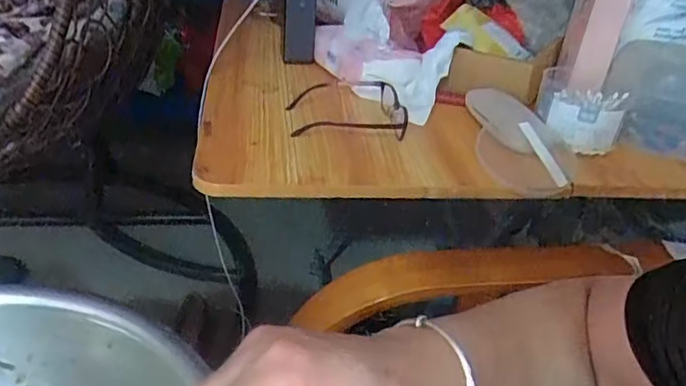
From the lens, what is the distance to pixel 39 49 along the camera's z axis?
78.3 cm

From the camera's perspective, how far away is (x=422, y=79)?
0.86 m

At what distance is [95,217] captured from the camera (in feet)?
5.52

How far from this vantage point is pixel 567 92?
0.78m

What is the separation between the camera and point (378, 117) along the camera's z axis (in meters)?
0.79

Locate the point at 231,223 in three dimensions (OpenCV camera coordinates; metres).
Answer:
(-0.297, 0.082, 1.476)

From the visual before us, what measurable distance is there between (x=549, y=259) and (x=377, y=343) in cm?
49.2

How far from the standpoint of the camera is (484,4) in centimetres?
102.4

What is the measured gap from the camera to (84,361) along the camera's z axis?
1.580 ft

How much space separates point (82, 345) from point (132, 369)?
52mm

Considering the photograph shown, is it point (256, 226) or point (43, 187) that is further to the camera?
point (43, 187)

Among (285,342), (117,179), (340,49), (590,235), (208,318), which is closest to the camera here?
(285,342)

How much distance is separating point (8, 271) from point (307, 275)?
2.642 feet

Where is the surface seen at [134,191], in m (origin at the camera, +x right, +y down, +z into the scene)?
(-0.646, -0.004, 1.719)

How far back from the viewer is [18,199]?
1610 mm

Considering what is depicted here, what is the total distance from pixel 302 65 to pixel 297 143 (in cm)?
30.3

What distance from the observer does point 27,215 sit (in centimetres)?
161.1

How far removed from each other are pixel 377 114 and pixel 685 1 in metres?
0.46

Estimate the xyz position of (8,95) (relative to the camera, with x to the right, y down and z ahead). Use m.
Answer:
(-0.445, -0.129, 0.738)

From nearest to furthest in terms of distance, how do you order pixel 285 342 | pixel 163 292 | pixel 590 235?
pixel 285 342 → pixel 590 235 → pixel 163 292

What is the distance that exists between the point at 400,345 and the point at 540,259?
475 millimetres

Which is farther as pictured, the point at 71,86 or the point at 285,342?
the point at 71,86

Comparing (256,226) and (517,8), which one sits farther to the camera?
(256,226)
